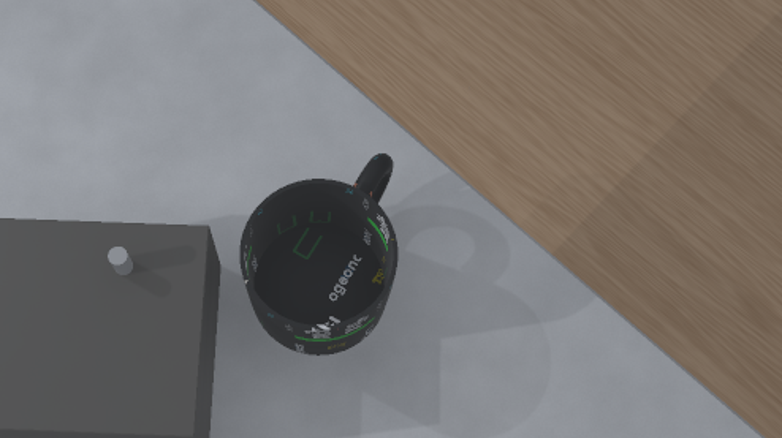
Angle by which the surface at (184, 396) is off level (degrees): 0
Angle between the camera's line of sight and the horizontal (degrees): 70
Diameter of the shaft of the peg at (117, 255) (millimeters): 8
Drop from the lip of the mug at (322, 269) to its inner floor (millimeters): 53
